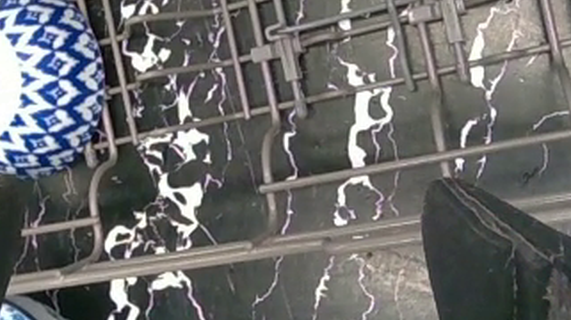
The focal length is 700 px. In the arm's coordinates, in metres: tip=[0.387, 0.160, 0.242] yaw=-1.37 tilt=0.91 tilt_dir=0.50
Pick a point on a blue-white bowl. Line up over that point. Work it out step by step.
Blue-white bowl: pixel (6, 66)
Going straight down, the gripper lands at: (388, 133)
Offset right in the picture ≈ -0.186 m
Offset up in the picture ≈ 0.034 m
Picture right, in the arm's axes = (cos(yaw), sin(yaw)) = (cos(-1.37), sin(-1.37)) = (0.199, -0.980)
Picture up, in the arm's axes = (-sin(yaw), cos(yaw)) = (0.980, 0.199)
Move = offset right * picture right + offset up * picture up = -0.186 * (0.199, -0.980) + 0.034 * (0.980, 0.199) = (-0.004, 0.189) m
Target = tip + move = (0.387, 0.160) + (-0.004, 0.189) = (0.383, 0.349) m
Length of the move = sqrt((-0.004)^2 + 0.189^2) = 0.189 m
Lined up before moving (within 0.02 m)? 0.189 >= 0.02, so no
